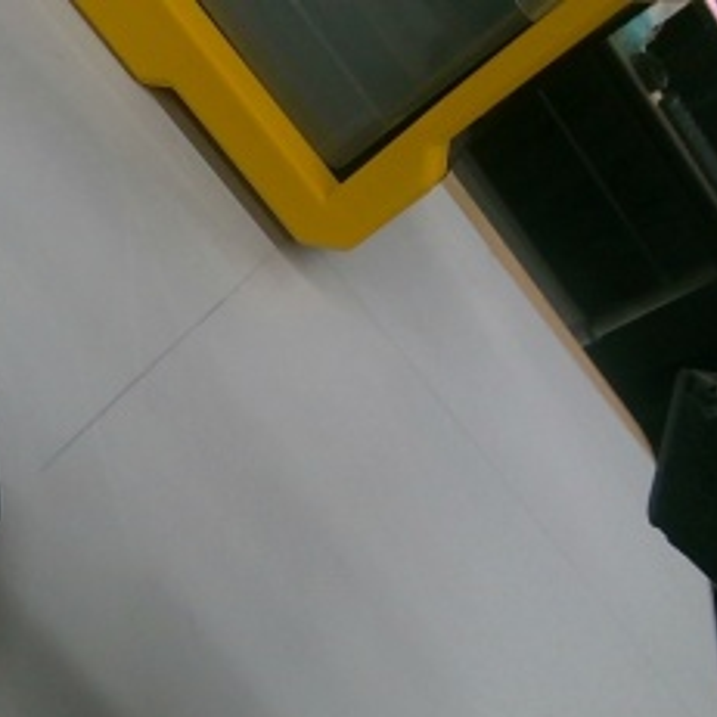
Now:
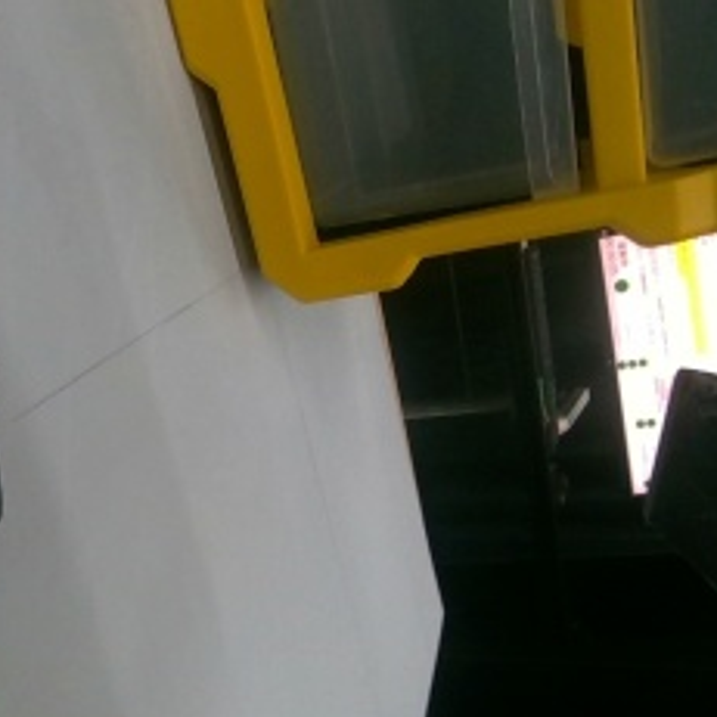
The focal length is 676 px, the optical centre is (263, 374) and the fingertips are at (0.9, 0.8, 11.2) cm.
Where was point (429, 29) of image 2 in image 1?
out of view
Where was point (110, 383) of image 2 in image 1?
[150, 402]
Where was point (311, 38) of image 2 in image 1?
out of view
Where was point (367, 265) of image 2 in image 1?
[392, 179]
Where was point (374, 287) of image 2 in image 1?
[411, 198]
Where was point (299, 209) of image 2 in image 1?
[302, 160]
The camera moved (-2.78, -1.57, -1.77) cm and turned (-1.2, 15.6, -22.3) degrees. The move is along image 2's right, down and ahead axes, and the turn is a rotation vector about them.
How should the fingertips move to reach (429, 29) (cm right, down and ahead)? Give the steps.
Same point in image 1: out of view, so can't triangulate
Estimated depth: about 18.6 cm
Right of the camera = (x - centre x) * depth / focal length = (429 - 263) * 18.6 / 676 = 4.6 cm
Down from the camera = (y - centre y) * depth / focal length = (29 - 374) * 18.6 / 676 = -9.5 cm
From the fingertips = (right, down, depth) - fingertips = (4.6, -9.5, 18.6) - (0.9, 0.8, 11.2) = (3.7, -10.3, 7.4) cm
Between the fingers? no
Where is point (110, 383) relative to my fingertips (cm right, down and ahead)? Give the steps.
Same point in image 1: (150, 402)
Lens distortion: small
With the camera's turn undone = (150, 402) rotated by (1.2, -15.6, 22.3) degrees = (-48, 303)
Parallax in x = -48 - 110 = -158 px
Pixels from centre = -48 - 263 = -311 px
Depth = (focal length * move right - pixels from centre * move ahead) / parallax = (676 * (-2.78) - (-311) * (-1.77)) / (-158) = (-1879.28 - 550.47) / (-158) = -2429.75 / (-158) = 15.4 cm
Right of the camera = (x - centre x) * depth / focal length = (110 - 263) * 15.4 / 676 = -3.5 cm
Down from the camera = (y - centre y) * depth / focal length = (383 - 374) * 15.4 / 676 = 0.2 cm
From the fingertips = (right, down, depth) - fingertips = (-3.5, 0.2, 15.4) - (0.9, 0.8, 11.2) = (-4.4, -0.6, 4.2) cm
Between the fingers? no
